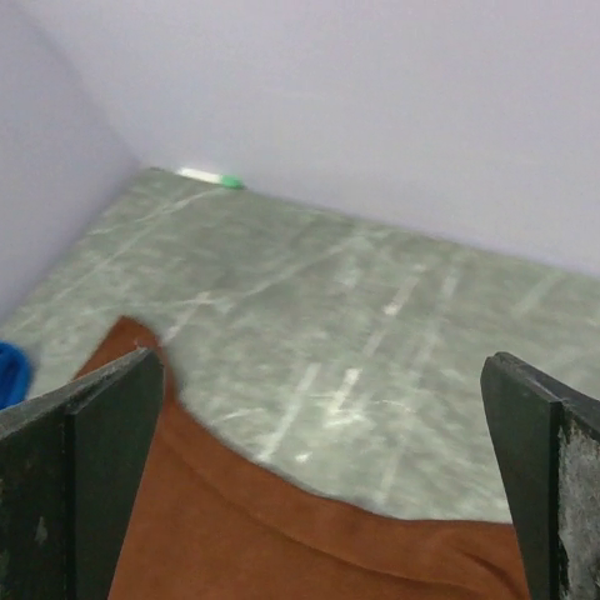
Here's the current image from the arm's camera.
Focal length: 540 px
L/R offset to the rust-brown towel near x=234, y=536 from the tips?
Should be 0.081 m left.
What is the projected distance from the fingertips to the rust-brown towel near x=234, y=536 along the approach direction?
I'd say 0.050 m.
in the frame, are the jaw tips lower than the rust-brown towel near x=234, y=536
No.
